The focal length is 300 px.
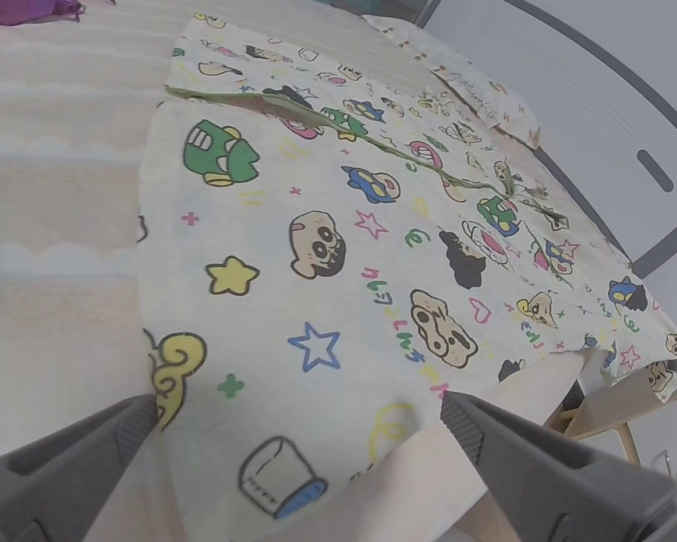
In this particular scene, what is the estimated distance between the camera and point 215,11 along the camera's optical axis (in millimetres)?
363

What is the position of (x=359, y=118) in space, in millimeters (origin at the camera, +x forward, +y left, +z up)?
(305, -26, 165)

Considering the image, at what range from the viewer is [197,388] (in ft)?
0.319

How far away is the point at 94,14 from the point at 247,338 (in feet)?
1.417

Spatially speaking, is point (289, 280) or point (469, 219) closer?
point (289, 280)

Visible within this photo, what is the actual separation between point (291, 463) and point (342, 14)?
4.502 ft

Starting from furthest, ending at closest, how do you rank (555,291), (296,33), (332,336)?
(296,33), (555,291), (332,336)

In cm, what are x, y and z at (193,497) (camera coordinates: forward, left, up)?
(7.8, 4.5, -7.5)

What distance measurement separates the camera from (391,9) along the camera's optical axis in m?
1.298

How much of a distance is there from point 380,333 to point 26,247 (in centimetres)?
17.0

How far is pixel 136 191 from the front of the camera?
5.04 inches

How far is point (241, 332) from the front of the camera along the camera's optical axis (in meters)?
0.117

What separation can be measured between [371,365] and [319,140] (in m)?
0.177

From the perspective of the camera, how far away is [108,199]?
0.385 ft

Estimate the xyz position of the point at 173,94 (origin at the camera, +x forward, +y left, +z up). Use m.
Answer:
(0.183, 0.122, 0.134)

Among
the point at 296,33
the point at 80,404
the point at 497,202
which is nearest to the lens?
the point at 80,404

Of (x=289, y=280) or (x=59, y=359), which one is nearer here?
(x=59, y=359)

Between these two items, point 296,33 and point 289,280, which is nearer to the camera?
point 289,280

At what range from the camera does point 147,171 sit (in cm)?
13.6

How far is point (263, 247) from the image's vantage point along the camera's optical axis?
14.6 centimetres

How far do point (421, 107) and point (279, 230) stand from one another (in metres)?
0.420

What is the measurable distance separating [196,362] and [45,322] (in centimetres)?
6.0

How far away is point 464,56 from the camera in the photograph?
1093mm
